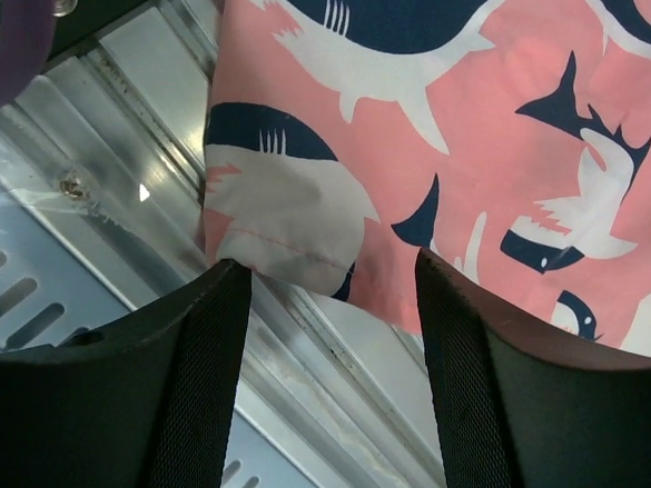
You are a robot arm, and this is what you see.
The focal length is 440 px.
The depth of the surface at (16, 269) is 0.13 m.
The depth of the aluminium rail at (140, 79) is 0.14 m.
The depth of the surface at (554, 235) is 0.21 m.
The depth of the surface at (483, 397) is 0.08 m.
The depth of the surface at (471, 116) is 0.20 m.
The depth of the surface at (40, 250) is 0.13 m.
